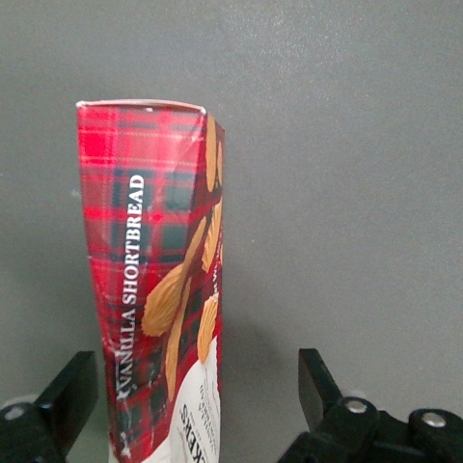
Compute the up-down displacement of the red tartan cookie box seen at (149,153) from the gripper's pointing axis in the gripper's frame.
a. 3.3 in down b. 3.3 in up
b.

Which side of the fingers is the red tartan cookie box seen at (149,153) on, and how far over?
0.4 in left

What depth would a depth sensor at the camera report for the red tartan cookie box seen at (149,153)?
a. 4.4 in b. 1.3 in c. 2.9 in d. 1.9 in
a.

